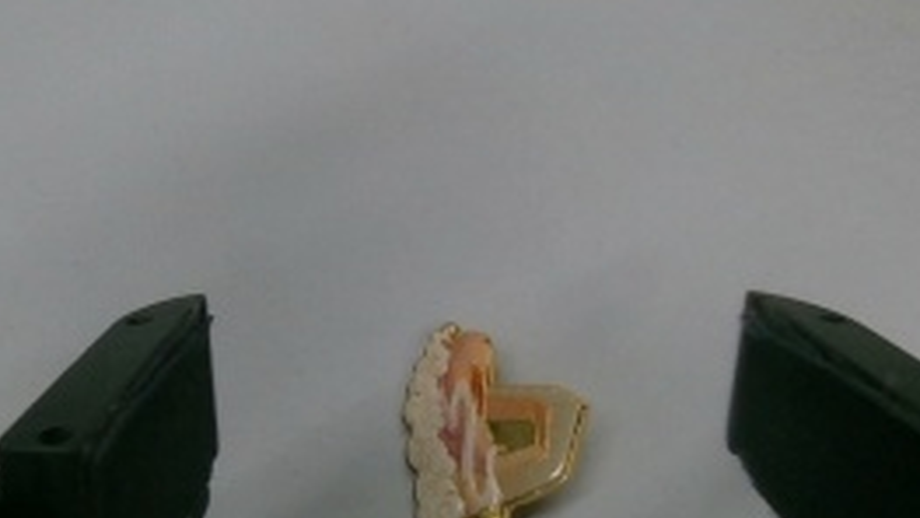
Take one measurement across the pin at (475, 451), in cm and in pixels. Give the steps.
Physical span: about 2.8 cm
Opposite edges: (406, 406), (540, 495)
Span in pixels = sqrt((540 - 406)^2 + (495 - 406)^2) = 161 px
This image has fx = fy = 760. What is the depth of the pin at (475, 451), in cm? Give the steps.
Distance from the camera = focal length * physical span / span in pixels = 760 * 2.8 / 161 = 13.2 cm
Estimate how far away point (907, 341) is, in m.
0.137
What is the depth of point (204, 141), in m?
0.167
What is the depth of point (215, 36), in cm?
18.1
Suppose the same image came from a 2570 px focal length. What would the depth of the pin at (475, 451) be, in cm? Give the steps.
Distance from the camera = focal length * physical span / span in pixels = 2570 * 2.8 / 161 = 44.7 cm
